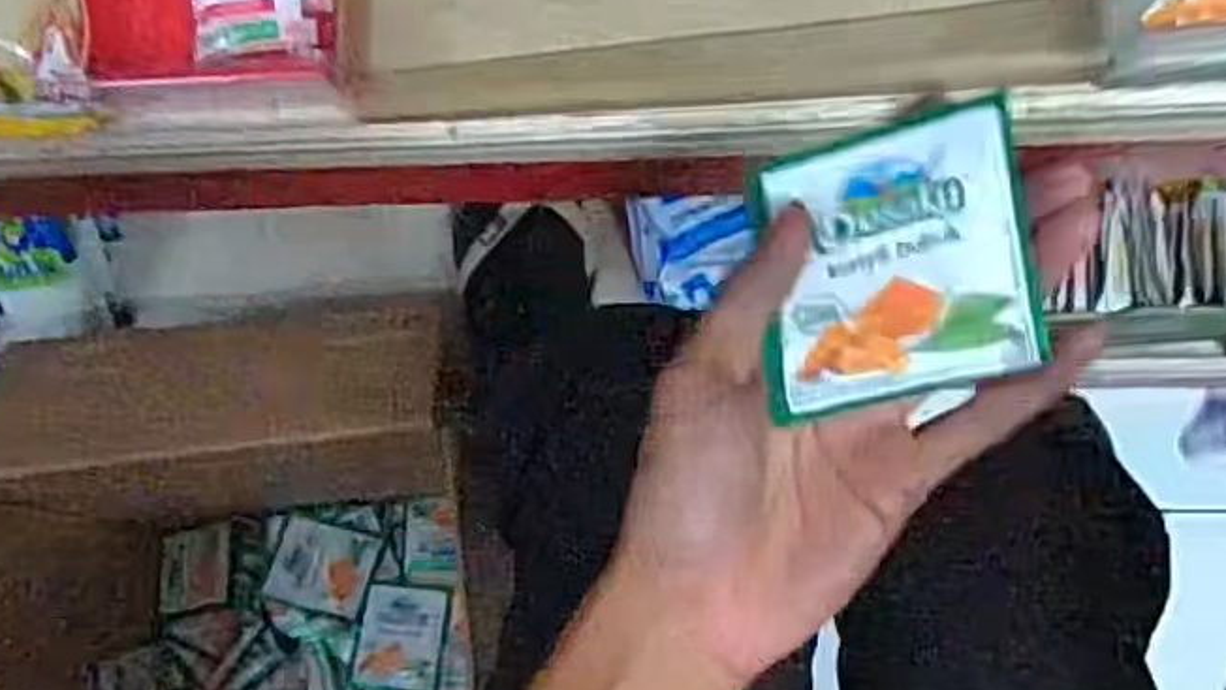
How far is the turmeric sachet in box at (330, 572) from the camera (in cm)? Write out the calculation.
Edges: (269, 540), (380, 557)
Real size ≈ 9.1 cm
Size in the image = √((380 - 269)² + (557 - 540)²) = 112 px
Focal length ≈ 1100 px
Distance from the camera = focal length · real size / size in the image = 1100 · 9.1 / 112 = 89.4 cm
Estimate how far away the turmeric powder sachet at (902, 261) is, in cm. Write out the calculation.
Edges: (873, 130), (924, 420)
Real size ≈ 8.6 cm
Size in the image = √((924 - 873)² + (420 - 130)²) = 294 px
Distance from the camera = focal length · real size / size in the image = 1100 · 8.6 / 294 = 32.2 cm
